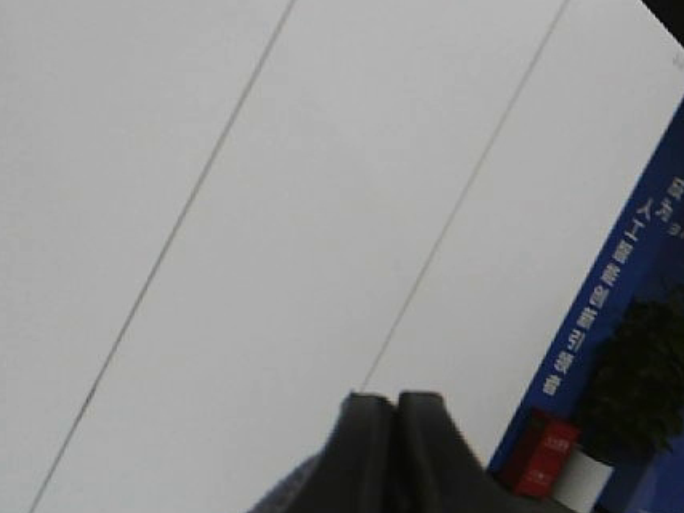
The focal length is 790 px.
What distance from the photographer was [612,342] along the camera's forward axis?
558.5cm

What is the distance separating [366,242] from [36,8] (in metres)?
0.537

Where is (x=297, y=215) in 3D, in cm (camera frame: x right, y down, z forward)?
(-6.2, -5.7, 110.1)

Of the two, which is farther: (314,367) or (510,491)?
(510,491)

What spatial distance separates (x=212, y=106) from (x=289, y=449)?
0.557 meters

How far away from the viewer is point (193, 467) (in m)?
1.166

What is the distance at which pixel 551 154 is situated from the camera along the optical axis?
1314 mm

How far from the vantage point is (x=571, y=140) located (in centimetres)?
132.7

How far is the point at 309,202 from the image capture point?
1103 millimetres

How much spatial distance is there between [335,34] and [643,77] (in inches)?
25.25

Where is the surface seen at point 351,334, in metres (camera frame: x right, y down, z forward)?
(0.015, 0.120, 1.226)

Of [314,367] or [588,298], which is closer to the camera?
[314,367]

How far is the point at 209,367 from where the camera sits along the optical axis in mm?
1120

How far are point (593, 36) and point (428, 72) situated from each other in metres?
0.331

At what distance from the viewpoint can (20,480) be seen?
3.419 feet

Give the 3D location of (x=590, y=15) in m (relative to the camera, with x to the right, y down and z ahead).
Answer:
(0.396, -0.385, 1.240)

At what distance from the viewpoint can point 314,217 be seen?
1115mm

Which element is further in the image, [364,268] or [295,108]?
[364,268]

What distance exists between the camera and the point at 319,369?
122.0 centimetres

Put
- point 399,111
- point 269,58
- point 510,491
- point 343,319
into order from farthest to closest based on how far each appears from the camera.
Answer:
1. point 510,491
2. point 343,319
3. point 399,111
4. point 269,58

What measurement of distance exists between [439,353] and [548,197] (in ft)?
1.077

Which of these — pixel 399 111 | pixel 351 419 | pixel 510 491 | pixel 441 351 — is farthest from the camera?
pixel 510 491

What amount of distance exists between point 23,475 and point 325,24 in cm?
69.1
